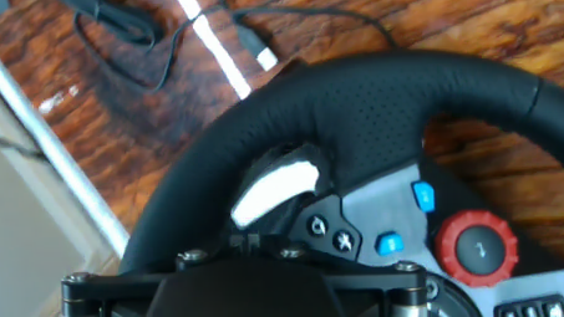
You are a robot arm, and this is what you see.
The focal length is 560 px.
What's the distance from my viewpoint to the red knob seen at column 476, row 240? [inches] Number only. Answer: 10.1
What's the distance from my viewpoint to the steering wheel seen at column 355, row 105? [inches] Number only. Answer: 10.1
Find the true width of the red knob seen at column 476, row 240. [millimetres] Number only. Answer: 36
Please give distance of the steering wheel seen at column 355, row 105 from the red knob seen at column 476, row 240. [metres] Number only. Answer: 0.082
